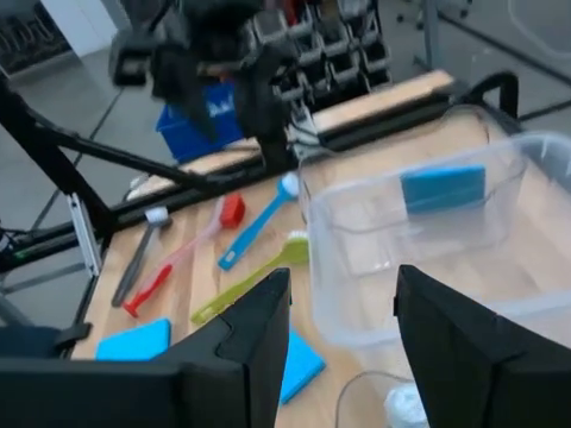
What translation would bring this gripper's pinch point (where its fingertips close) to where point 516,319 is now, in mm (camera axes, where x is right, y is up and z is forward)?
(138, -51, 138)

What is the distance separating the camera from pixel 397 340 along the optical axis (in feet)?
0.859

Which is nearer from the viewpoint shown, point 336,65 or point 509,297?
point 509,297

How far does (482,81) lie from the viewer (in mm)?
665

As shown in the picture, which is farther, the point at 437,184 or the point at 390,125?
the point at 390,125

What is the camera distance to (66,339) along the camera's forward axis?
1.910 ft

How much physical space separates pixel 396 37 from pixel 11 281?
3.347 metres

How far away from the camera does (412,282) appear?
0.300 ft

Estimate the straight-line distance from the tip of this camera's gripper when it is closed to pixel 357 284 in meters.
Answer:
0.395

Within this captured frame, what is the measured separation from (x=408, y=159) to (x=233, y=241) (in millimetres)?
323

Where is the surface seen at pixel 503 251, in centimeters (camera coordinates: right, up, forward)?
(26.6, -4.6, 45.3)

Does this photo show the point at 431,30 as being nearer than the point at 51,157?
No

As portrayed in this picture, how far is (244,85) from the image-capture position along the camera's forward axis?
0.402 metres

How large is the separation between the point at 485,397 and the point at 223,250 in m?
0.579

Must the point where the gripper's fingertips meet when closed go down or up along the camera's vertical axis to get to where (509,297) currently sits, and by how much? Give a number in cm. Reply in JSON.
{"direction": "down", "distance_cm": 7.3}

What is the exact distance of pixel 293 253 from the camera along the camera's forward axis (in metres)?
0.541

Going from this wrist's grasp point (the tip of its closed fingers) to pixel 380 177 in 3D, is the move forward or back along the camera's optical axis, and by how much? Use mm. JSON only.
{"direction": "forward", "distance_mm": 288}

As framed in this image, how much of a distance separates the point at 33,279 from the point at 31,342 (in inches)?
58.15

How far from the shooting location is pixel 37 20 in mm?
4940

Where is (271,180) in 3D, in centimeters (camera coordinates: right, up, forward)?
(-2.5, 6.4, 72.9)

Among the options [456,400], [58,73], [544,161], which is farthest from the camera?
[58,73]

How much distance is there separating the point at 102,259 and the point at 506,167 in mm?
668

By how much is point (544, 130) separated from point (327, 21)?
1.307 meters

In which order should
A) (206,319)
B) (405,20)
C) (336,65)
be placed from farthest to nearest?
(405,20) > (336,65) > (206,319)

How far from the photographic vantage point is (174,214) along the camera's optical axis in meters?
0.748

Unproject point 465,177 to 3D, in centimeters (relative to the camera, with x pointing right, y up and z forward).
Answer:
(18.7, 3.8, 38.8)

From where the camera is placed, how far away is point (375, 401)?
0.378 meters
